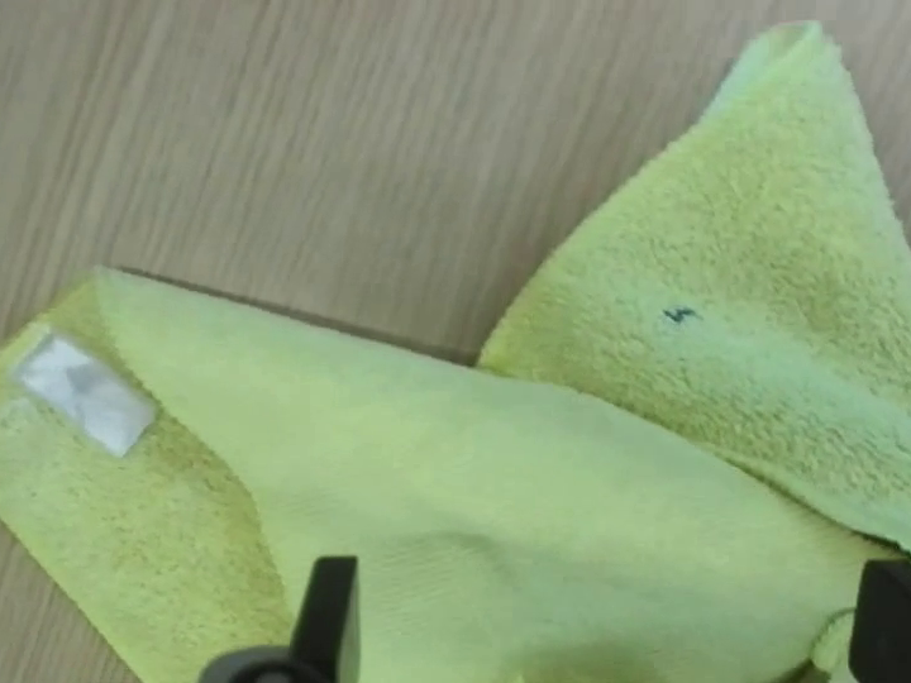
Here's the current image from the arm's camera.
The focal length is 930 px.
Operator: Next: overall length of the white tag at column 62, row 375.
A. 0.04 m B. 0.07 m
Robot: A. 0.04 m
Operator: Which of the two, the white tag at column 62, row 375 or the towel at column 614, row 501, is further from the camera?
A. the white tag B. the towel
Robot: A. the white tag
